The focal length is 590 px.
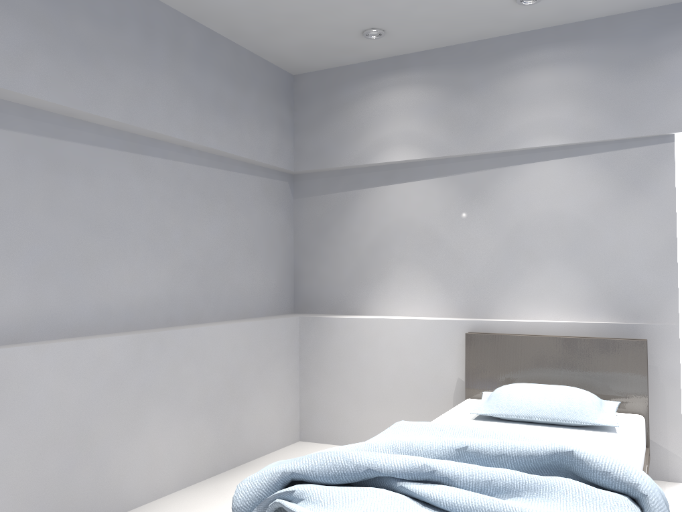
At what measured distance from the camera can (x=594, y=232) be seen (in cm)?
364

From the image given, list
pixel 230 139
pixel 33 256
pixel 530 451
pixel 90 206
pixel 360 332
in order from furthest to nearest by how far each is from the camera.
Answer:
pixel 360 332, pixel 230 139, pixel 90 206, pixel 33 256, pixel 530 451

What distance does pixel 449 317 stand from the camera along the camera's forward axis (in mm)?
4067

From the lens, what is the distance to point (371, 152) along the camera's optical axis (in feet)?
14.1

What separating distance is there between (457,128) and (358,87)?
83cm

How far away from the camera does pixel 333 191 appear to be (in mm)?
4535

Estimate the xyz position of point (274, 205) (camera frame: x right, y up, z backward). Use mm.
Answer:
(-503, 382, -4483)

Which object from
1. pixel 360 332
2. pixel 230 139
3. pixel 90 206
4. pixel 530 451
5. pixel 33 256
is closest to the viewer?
pixel 530 451

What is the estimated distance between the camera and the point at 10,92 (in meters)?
2.57

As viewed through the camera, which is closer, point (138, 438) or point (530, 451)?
point (530, 451)

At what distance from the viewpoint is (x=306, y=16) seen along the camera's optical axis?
356cm

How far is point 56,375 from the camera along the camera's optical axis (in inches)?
107

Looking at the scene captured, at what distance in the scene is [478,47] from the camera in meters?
3.95

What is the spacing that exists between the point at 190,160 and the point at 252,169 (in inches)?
25.0

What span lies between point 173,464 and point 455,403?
1.79m

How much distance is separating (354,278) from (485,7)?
202cm

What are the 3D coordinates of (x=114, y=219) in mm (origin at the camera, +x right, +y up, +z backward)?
(-1214, 196, -3187)

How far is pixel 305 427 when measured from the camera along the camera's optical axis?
429 centimetres

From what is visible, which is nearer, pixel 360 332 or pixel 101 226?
pixel 101 226

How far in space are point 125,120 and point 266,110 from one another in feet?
4.41

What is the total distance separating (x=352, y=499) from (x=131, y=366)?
1674mm

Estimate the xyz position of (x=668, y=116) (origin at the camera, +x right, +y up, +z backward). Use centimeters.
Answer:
(189, 80, -343)

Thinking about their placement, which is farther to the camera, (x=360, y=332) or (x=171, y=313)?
(x=360, y=332)
